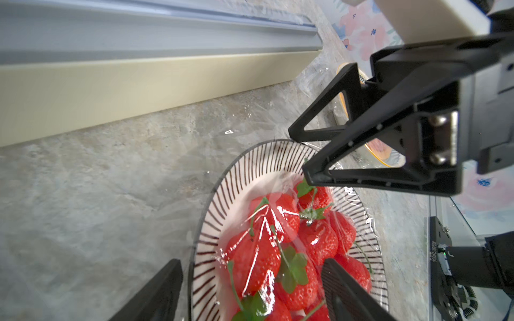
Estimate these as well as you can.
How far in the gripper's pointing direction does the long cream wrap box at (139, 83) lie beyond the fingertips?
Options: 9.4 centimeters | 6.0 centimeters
6.0 centimeters
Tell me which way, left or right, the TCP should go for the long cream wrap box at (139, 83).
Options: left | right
left
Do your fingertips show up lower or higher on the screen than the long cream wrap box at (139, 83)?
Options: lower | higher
lower
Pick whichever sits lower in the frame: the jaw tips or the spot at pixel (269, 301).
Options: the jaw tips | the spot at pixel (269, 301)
the spot at pixel (269, 301)
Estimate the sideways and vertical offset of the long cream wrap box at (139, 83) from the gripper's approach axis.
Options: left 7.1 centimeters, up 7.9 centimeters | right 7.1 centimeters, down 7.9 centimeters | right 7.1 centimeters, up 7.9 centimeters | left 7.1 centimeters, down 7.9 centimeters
left 7.1 centimeters, up 7.9 centimeters
